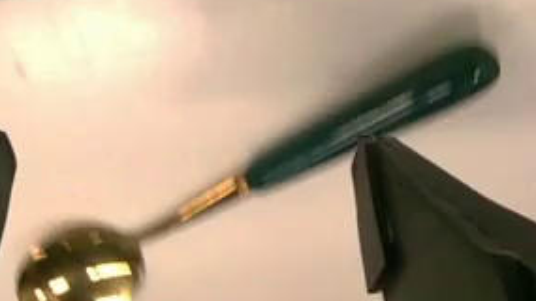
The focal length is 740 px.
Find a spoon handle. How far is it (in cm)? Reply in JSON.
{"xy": [461, 72], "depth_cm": 20.1}
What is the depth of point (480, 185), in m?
0.23
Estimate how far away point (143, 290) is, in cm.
27.4
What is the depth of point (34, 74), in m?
0.23
